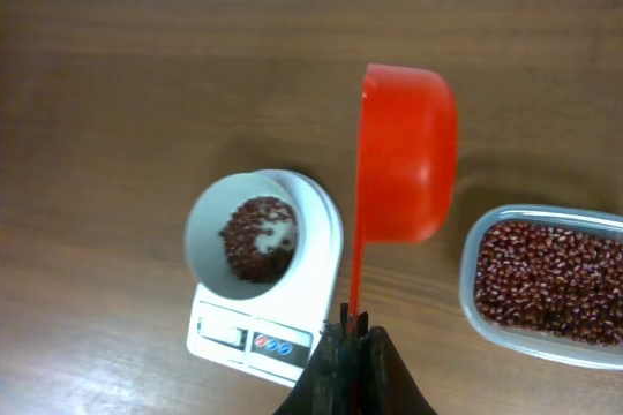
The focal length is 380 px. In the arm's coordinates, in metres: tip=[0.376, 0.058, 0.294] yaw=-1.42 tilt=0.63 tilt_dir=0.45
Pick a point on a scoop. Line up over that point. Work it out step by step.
Scoop: pixel (407, 138)
Where the gripper would land: (425, 291)
Error right in the picture ≈ 0.012 m (measured in the arm's xy plane; from this camera angle, the point appears left of the landing spot)
Error up in the picture ≈ 0.053 m
Picture right, in the arm's axes = (cos(yaw), sin(yaw)) = (cos(-1.42), sin(-1.42)) = (0.150, -0.989)
Picture up, in the arm's axes = (-sin(yaw), cos(yaw)) = (0.989, 0.150)
Move = error right · picture right + error up · picture up = 0.012 · (0.150, -0.989) + 0.053 · (0.989, 0.150) = (0.054, -0.004) m
New position = tip + move = (0.376, 0.058) + (0.054, -0.004) = (0.430, 0.054) m
Length of the move = √(0.054² + (-0.004)²) = 0.054 m
Lined up to begin with (within 0.02 m)? 0.054 ≥ 0.02, so no
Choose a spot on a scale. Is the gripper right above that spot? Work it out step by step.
Scale: pixel (254, 333)
Where the gripper would land: (425, 291)
Error right in the picture ≈ -0.183 m
Error up in the picture ≈ -0.048 m
Picture right, in the arm's axes = (cos(yaw), sin(yaw)) = (cos(-1.42), sin(-1.42)) = (0.150, -0.989)
Picture up, in the arm's axes = (-sin(yaw), cos(yaw)) = (0.989, 0.150)
Move = error right · picture right + error up · picture up = -0.183 · (0.150, -0.989) + (-0.048) · (0.989, 0.150) = (-0.075, 0.174) m
New position = tip + move = (0.376, 0.058) + (-0.075, 0.174) = (0.301, 0.232) m
Length of the move = √((-0.075)² + 0.174²) = 0.189 m
Lined up (within 0.02 m)? 0.189 ≥ 0.02, so no
